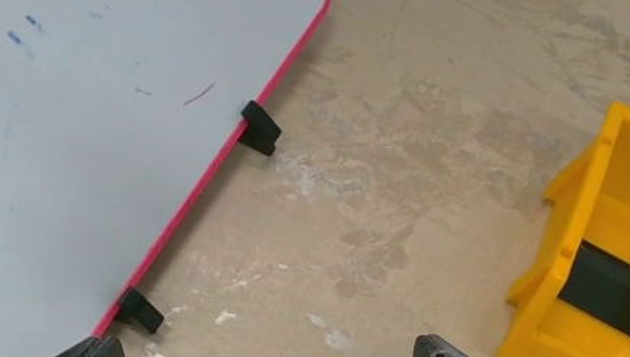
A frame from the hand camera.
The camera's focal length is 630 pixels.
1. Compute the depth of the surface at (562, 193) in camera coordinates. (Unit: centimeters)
~44.6 cm
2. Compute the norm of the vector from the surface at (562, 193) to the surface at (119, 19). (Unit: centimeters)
~31.4 cm
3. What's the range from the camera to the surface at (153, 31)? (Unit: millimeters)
~378 mm
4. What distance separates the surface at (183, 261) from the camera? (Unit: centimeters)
~40.3 cm
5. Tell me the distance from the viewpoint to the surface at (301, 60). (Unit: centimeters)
~50.2 cm
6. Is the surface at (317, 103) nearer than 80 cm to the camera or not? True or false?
True
